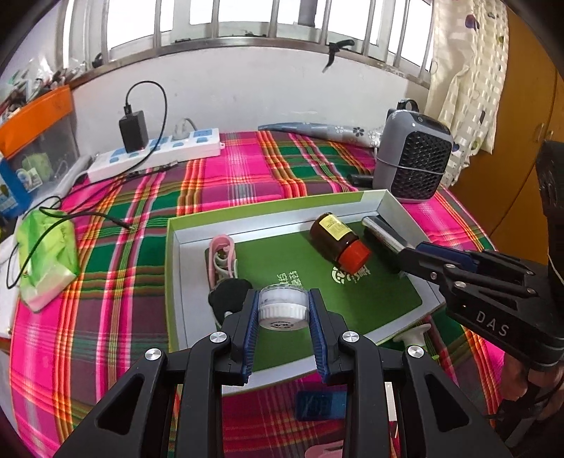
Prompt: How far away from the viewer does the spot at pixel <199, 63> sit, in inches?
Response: 13.9 in

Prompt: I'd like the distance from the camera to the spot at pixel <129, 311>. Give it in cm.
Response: 14.7 cm

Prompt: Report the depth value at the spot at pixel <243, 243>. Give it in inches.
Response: 8.1 in

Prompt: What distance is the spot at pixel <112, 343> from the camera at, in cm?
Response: 12.5 cm

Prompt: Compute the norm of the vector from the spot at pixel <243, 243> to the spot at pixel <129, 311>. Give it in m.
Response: 0.125 m

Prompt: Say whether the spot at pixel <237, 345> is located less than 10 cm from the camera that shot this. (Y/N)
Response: Y

